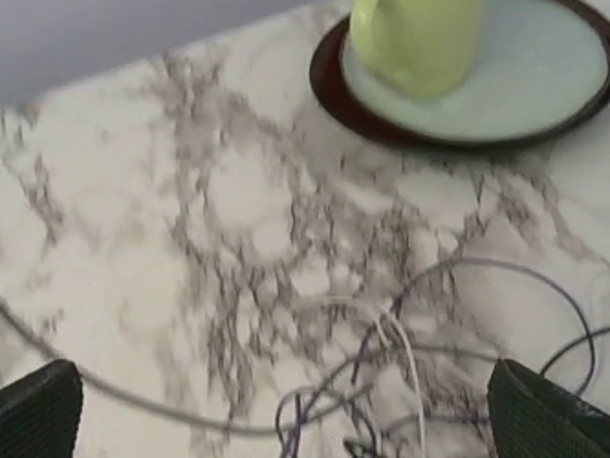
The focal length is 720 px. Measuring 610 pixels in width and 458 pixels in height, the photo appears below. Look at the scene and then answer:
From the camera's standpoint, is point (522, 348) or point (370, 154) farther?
point (370, 154)

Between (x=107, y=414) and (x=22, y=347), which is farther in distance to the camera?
(x=22, y=347)

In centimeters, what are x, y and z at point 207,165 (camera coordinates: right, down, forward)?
(-6.5, -4.2, 49.0)

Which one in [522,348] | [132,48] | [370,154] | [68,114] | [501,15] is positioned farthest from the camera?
[132,48]

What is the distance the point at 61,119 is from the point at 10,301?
183 mm

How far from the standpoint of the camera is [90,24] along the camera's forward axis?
61.0cm

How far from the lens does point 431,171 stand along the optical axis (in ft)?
1.490

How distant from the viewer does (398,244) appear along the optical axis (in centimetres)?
41.4

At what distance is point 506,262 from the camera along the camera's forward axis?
1.286ft

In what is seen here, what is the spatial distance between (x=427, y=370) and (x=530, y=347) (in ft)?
0.171

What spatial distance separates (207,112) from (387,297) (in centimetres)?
22.3

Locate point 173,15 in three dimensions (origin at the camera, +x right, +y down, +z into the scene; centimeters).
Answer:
(-11.3, -18.1, 63.2)

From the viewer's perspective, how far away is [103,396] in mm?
365

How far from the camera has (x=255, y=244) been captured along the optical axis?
43.0 cm

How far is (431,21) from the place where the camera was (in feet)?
1.387

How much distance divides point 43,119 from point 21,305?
0.630ft

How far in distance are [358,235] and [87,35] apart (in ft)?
1.087

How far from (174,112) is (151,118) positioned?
0.059 feet

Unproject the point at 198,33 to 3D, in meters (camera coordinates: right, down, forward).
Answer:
(-0.094, -0.171, 0.650)

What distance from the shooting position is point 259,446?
333 millimetres

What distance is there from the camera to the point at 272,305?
39.4 centimetres

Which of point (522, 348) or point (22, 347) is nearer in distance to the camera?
point (522, 348)

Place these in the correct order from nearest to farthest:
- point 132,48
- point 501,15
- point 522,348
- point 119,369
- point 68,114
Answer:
point 522,348
point 119,369
point 501,15
point 68,114
point 132,48
